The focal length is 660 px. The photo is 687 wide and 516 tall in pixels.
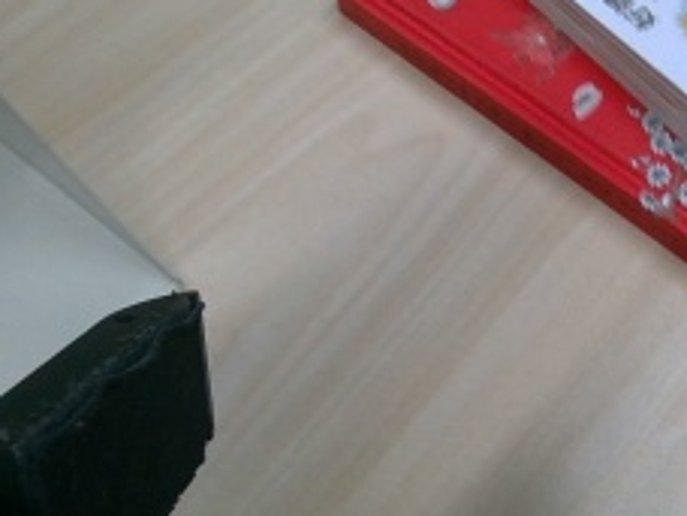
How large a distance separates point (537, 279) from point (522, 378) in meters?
0.028

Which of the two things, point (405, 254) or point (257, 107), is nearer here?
point (405, 254)

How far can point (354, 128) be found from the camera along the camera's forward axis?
0.199 meters

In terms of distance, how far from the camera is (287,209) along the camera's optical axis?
7.46 inches

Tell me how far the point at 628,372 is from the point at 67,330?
145 millimetres

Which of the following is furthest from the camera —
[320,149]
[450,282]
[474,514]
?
[320,149]

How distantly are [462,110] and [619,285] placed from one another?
71 millimetres

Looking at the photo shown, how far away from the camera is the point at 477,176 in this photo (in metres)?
0.188

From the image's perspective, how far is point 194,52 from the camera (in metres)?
0.216

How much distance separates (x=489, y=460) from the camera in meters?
0.155

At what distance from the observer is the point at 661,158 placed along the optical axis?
0.174m

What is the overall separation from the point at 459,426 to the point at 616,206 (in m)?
0.077

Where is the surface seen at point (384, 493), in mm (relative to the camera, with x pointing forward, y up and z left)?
(155, -56, -10)

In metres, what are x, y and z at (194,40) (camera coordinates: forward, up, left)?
(0.218, 0.068, 0.046)

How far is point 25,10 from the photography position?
0.750 feet

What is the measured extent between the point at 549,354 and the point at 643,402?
27mm

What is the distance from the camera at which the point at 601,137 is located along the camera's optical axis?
0.178 meters

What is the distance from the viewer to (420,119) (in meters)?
0.198

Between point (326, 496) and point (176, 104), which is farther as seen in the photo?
point (176, 104)

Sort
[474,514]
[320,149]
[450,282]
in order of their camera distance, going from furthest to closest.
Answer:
[320,149], [450,282], [474,514]

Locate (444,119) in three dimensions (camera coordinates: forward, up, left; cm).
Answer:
(19.7, 4.2, -3.1)

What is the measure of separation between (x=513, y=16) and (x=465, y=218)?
2.68 inches

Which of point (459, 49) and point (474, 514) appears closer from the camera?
point (474, 514)
